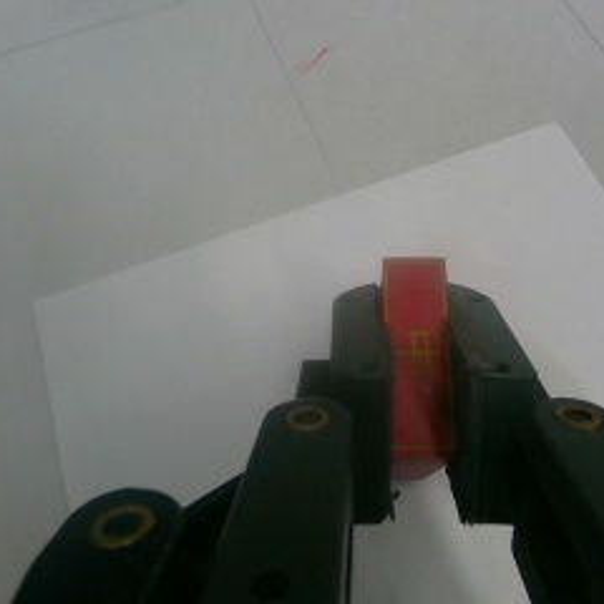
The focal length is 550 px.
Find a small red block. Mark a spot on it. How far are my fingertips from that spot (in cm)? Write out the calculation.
Where the fingertips would meet: pixel (402, 333), depth ≈ 11.2 cm
Small red block: pixel (419, 361), depth ≈ 9.0 cm
Ahead = object depth - fingertip depth = 9.0 - 11.2 = -2.2 cm
Right of the fingertips ≈ 0.1 cm
Down from the fingertips ≈ 0.3 cm
Straight-line distance = sqrt(ahead^2 + right^2 + down^2) = sqrt((-2.2)^2 + 0.1^2 + 0.3^2) = 2.2 cm
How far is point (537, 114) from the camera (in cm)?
15.5
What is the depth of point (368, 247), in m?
0.140
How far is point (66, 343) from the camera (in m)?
0.131
